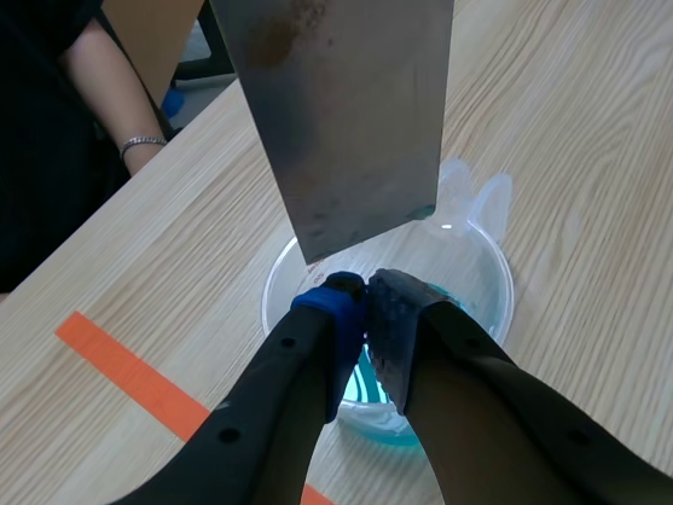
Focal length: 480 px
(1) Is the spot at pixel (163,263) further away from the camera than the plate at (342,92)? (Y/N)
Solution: Y
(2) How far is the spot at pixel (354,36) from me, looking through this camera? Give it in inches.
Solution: That's 3 inches.
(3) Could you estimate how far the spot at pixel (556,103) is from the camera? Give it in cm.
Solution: Somewhere near 35 centimeters.
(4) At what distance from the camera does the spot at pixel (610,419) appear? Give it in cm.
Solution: About 21 centimeters from the camera.
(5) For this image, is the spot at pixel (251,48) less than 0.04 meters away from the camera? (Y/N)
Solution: N
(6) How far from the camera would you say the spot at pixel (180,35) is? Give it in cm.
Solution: The spot at pixel (180,35) sits about 113 centimeters away.
